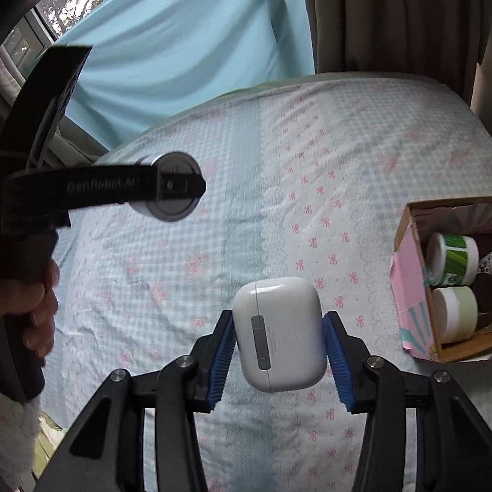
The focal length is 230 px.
The green-labelled jar at [454, 259] should sit in the middle of the final image. Adding canvas is not allowed, only trimming: which side, right or left? -> Left.
If this photo were rotated 180 degrees, would the green-labelled jar at [454, 259] end up left of centre? -> Yes.
From the middle of the image, which direction, right or left, should a sideways sweep go so that it meets the pale green jar at [456, 312] on its way to the border? -> Right.
